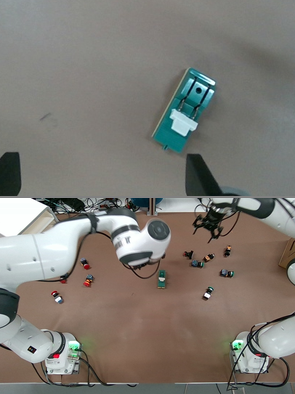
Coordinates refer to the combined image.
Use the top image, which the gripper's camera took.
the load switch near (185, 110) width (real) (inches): 1.9
